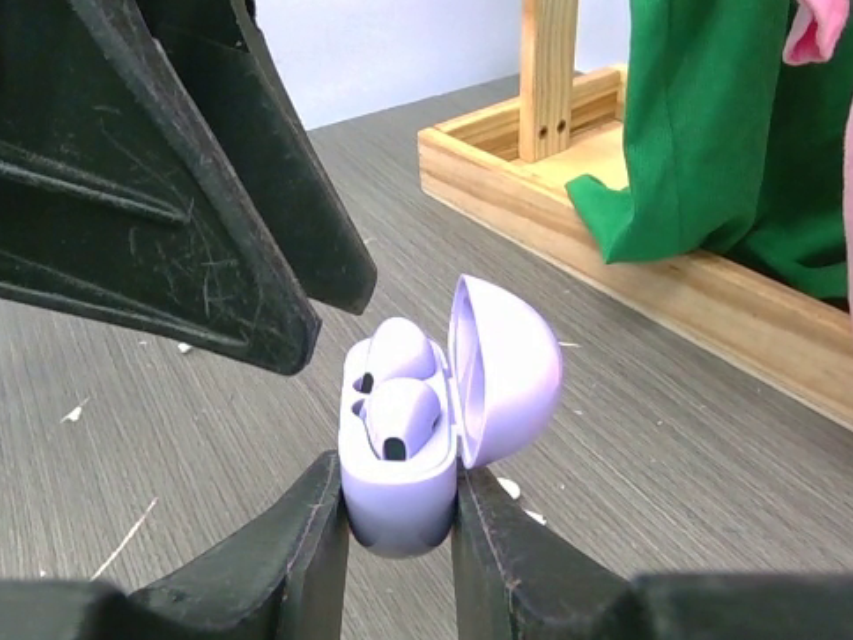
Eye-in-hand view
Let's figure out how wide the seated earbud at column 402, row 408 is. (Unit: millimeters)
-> 13 mm.
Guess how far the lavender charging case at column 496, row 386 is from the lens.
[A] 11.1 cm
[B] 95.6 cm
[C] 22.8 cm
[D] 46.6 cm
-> [A]
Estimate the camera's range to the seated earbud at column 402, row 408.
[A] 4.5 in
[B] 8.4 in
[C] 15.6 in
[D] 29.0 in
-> [A]
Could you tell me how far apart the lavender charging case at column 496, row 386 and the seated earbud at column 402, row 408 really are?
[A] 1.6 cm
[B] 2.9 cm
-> [A]
